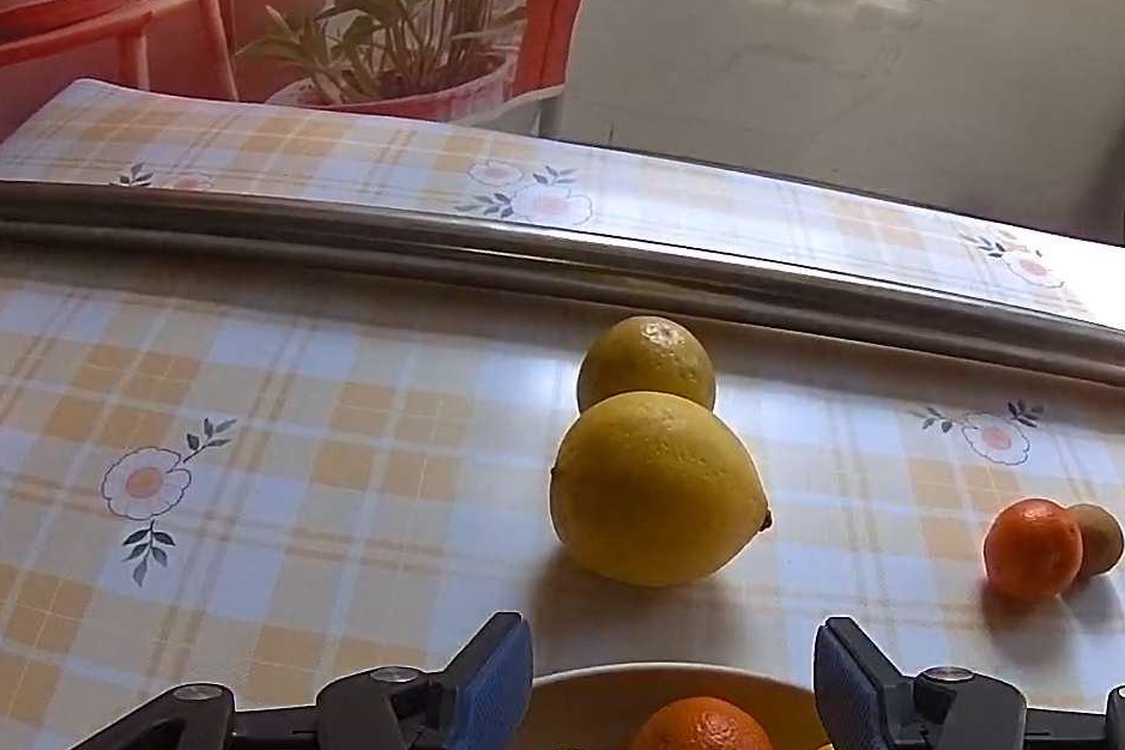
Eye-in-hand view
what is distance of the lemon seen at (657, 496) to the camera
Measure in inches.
9.5 inches
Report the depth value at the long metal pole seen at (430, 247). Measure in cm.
34.1 centimeters
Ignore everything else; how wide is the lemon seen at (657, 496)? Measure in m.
0.056 meters
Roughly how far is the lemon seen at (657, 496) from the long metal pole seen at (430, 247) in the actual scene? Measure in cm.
16.2 centimeters
